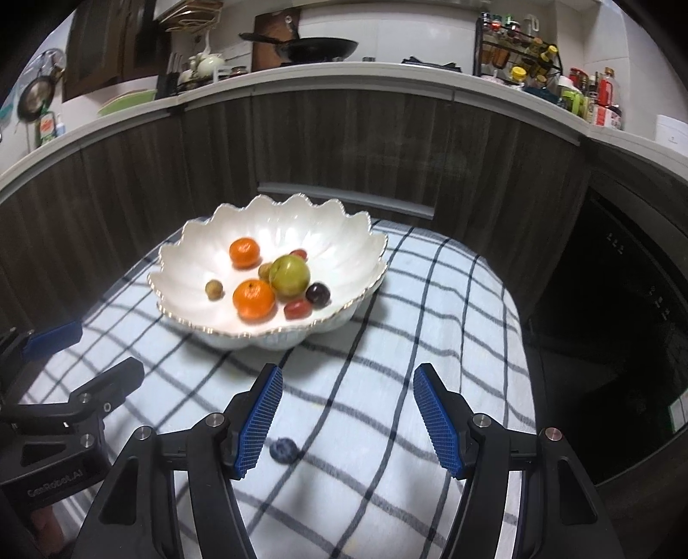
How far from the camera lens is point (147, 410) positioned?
185mm

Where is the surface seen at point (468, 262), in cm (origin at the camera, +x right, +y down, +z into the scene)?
(18.7, -5.5, 38.3)

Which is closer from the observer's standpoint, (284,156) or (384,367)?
(384,367)

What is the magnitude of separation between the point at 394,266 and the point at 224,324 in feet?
0.79

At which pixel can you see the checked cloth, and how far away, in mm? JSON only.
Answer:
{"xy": [452, 310], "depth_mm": 304}

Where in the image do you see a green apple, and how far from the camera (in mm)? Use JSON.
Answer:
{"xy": [289, 274], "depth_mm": 282}

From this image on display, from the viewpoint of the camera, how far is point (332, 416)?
0.21 meters

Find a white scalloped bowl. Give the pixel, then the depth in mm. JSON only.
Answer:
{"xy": [344, 232], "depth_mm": 367}

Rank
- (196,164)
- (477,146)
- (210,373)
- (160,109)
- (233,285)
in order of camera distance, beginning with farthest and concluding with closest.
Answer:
(196,164) > (160,109) > (477,146) > (233,285) > (210,373)

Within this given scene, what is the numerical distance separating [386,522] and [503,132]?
74.5cm

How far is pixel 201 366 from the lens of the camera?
236mm

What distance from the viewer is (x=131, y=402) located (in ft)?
0.61

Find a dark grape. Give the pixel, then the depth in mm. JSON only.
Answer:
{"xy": [318, 293], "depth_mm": 288}

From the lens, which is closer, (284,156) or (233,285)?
(233,285)

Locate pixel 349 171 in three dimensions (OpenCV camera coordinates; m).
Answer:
(0.002, -0.359, 0.699)

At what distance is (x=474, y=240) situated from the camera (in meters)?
0.69

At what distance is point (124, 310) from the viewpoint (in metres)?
0.28

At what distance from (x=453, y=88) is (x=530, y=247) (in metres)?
0.49

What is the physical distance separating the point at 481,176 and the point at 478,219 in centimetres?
12.6

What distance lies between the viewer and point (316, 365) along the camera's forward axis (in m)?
0.25

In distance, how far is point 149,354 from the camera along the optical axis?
23.5 cm
